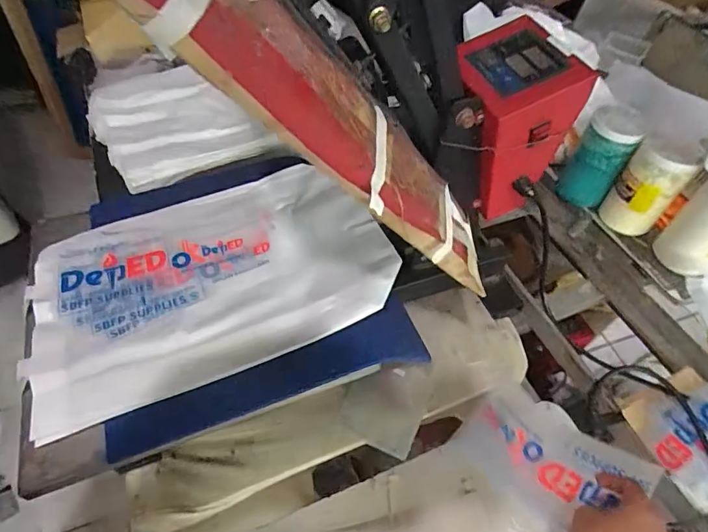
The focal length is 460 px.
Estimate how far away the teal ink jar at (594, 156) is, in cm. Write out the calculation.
Edges: (629, 106), (572, 205)
Real size ≈ 21.0 cm
Size in the image = sqrt((629 - 572)^2 + (205 - 106)^2) = 114 px
Distance = focal length * real size / size in the image = 460 * 21.0 / 114 = 84.7 cm
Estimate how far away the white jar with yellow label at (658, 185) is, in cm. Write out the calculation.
Edges: (700, 139), (619, 234)
Real size ≈ 21.5 cm
Size in the image = sqrt((700 - 619)^2 + (234 - 139)^2) = 125 px
Distance = focal length * real size / size in the image = 460 * 21.5 / 125 = 79.1 cm
